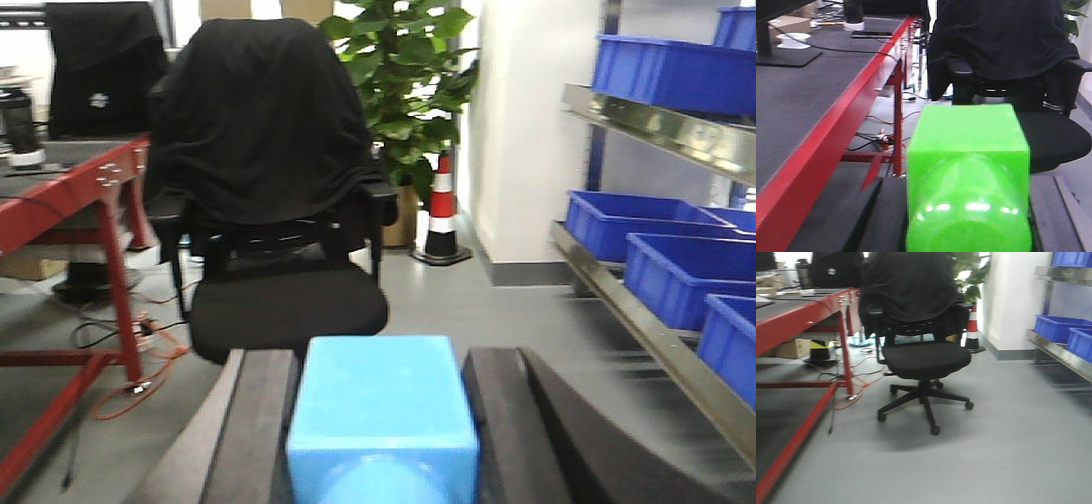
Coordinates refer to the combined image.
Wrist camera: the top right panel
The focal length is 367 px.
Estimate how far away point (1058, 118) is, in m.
1.633
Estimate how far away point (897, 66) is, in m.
1.632
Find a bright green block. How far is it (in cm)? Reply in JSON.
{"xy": [968, 150], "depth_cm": 9.0}
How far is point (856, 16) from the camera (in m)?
1.556
